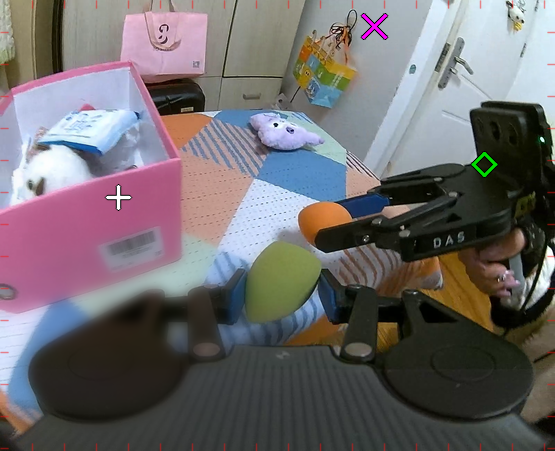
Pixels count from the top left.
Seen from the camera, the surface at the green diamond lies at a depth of 17.4 cm.
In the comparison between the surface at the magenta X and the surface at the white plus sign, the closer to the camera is the surface at the white plus sign.
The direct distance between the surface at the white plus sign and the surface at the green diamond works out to 28.4 cm.
